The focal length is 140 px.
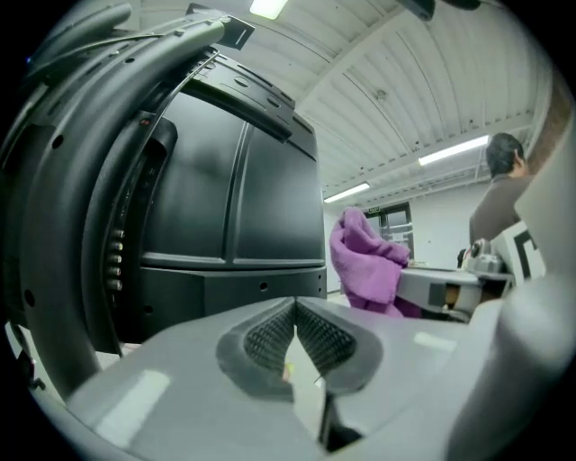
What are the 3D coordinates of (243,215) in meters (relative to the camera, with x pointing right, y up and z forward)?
(-0.081, 0.024, 0.227)

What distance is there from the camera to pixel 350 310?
75 mm

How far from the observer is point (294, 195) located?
1.069 ft

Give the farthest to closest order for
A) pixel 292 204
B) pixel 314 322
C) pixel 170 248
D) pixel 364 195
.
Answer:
1. pixel 364 195
2. pixel 292 204
3. pixel 170 248
4. pixel 314 322

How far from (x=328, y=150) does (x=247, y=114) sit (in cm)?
225.2

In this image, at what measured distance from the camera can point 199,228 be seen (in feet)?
0.59

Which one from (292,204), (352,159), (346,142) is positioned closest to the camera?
(292,204)

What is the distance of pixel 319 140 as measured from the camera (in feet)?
5.92

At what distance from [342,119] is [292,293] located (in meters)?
2.04

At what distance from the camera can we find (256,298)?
19.7 cm

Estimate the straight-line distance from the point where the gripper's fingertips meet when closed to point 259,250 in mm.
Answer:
142

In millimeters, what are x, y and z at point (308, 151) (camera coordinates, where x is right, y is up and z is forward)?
(58, 248, 399)

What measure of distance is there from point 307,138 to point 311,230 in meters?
0.32

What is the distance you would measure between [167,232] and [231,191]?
0.12m

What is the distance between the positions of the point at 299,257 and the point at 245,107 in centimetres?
29.7

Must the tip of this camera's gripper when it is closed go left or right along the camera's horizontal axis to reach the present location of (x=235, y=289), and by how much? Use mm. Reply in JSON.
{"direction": "left", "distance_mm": 88}

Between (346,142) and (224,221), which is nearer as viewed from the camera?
(224,221)

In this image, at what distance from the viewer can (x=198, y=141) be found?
0.19 metres

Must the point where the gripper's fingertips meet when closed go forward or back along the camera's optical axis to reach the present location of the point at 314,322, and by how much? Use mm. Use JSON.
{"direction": "back", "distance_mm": 30}

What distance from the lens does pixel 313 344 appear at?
80 millimetres

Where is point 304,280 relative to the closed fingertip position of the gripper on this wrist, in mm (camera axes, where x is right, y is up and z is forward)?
(22, -54, 162)

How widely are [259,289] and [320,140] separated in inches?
86.31

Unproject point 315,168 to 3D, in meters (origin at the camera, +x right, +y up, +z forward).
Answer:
(0.081, 0.194, 0.410)

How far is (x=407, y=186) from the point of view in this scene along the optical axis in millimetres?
2411

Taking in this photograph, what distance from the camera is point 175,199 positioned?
0.16 metres
